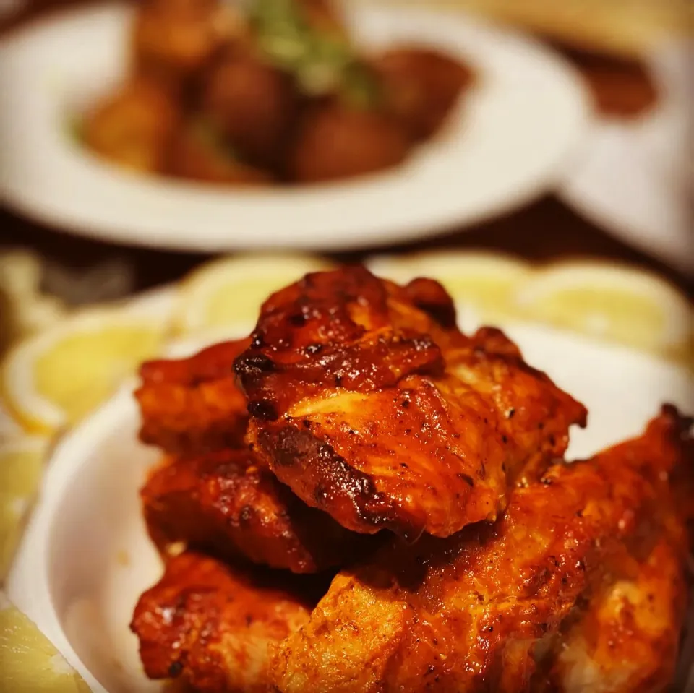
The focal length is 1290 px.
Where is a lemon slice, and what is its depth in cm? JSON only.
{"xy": [464, 278], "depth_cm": 44.9}
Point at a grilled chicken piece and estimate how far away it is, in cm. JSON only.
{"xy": [395, 406], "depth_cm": 26.1}
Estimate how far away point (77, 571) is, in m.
0.302
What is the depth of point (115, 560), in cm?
31.4
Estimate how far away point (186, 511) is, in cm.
29.2
